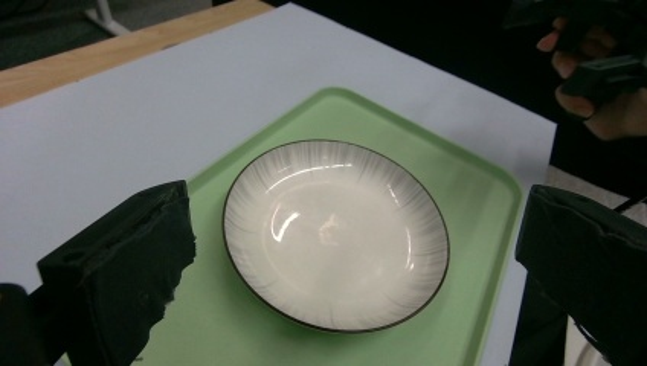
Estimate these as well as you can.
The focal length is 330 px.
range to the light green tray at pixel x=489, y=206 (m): 0.350
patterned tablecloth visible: nope
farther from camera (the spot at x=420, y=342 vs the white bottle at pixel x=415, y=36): not in frame
